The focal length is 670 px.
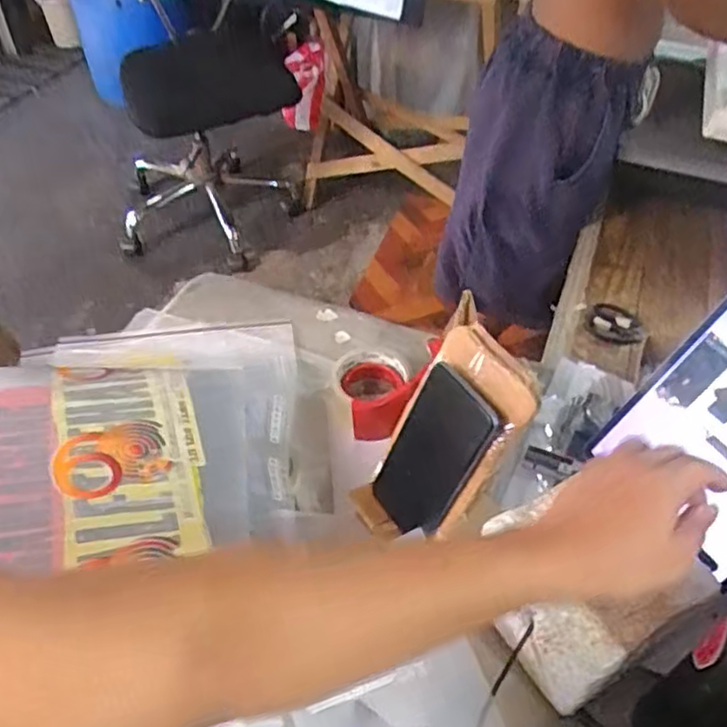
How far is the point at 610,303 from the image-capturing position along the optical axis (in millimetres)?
1018

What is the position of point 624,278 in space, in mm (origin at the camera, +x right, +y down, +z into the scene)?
(410, -133, 1061)

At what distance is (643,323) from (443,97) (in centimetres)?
196.6

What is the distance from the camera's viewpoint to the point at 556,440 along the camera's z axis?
0.80m

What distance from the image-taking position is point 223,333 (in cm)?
90.1

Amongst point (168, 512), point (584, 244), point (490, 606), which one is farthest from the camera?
point (584, 244)

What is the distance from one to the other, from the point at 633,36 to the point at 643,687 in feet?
2.91

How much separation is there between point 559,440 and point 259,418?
35.2cm

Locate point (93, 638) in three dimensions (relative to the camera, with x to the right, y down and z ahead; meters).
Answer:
(-0.107, 0.109, 0.265)

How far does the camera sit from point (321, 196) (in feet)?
8.85

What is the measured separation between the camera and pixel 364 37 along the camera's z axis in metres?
2.36

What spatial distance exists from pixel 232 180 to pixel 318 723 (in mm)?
2448

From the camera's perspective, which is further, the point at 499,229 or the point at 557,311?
the point at 499,229

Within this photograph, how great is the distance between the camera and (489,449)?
21.68 inches

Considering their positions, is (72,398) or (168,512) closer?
(168,512)

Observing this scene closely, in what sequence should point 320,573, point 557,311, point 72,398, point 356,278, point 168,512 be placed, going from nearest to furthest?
point 320,573
point 168,512
point 72,398
point 557,311
point 356,278

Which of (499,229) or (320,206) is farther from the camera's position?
(320,206)

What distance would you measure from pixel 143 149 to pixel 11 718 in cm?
280.3

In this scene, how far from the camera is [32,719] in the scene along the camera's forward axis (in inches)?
8.99

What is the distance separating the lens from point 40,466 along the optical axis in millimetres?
559

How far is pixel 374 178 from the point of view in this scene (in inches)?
103.71

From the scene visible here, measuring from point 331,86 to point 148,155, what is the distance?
2.578 feet

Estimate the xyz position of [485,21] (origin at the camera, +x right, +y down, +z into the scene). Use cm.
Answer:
(34.4, -96.3, 190.4)
